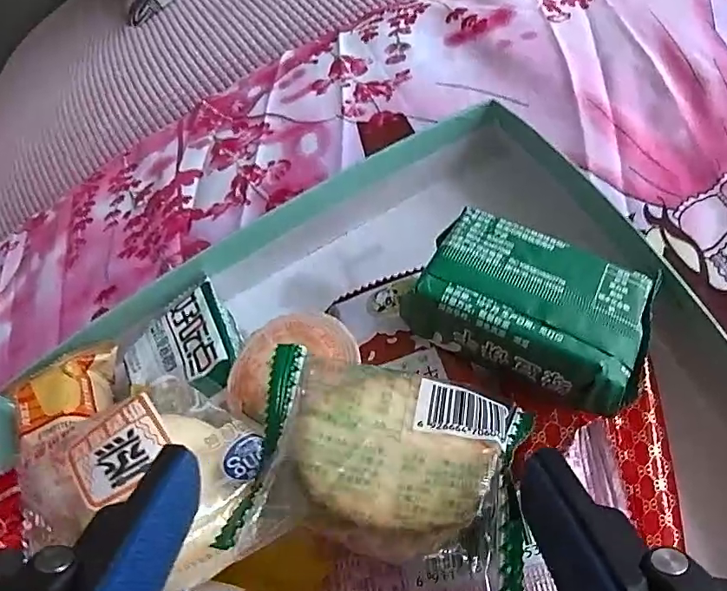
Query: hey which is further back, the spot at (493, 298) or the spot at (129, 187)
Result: spot at (129, 187)
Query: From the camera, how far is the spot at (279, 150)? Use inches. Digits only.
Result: 11.6
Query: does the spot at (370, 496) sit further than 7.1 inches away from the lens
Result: No.
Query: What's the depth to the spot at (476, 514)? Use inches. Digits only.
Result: 4.6
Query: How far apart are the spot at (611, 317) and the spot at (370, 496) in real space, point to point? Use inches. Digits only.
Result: 3.5
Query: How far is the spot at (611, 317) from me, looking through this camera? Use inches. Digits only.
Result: 5.8
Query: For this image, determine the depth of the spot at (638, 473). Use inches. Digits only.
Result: 5.8
